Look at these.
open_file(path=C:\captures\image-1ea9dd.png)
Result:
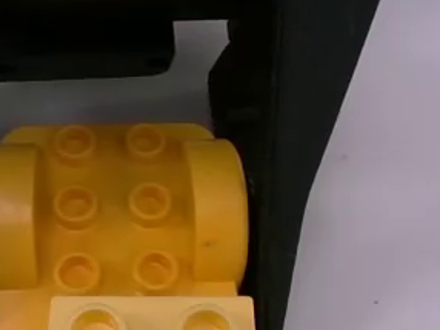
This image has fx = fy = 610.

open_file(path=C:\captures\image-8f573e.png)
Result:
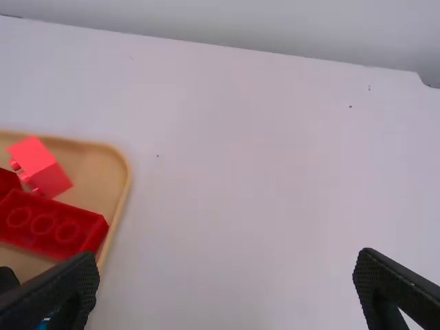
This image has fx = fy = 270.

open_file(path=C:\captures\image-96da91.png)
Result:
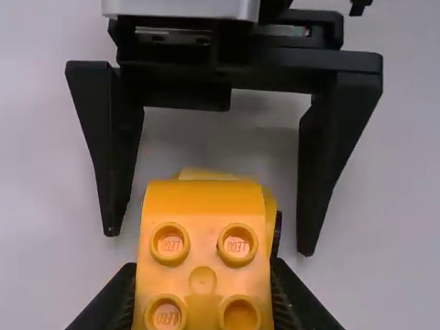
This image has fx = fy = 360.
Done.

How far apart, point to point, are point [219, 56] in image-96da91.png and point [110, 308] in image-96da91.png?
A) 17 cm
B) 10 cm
B
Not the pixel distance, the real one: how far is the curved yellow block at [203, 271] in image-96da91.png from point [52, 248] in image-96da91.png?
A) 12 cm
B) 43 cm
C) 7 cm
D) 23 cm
A
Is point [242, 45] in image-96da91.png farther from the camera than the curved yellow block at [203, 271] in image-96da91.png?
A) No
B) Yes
B
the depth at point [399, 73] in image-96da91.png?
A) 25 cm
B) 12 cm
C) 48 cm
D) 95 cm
A
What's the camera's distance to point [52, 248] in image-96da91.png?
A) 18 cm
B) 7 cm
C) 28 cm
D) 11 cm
A
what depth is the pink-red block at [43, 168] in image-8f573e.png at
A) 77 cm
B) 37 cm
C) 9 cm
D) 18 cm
D
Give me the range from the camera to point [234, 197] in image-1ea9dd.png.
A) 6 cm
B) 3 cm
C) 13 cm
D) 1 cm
C
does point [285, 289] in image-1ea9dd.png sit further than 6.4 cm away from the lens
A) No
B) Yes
B
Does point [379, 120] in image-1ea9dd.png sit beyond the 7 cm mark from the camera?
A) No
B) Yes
B
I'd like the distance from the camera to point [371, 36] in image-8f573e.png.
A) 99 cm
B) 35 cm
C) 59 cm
B
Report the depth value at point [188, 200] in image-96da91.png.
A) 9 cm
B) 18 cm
A
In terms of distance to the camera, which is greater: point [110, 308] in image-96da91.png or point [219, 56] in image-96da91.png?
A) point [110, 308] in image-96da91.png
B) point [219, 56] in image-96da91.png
B
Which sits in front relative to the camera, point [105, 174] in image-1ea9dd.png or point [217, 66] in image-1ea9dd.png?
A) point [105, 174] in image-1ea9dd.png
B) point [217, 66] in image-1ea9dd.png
A
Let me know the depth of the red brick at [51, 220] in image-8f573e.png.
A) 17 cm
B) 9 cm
A
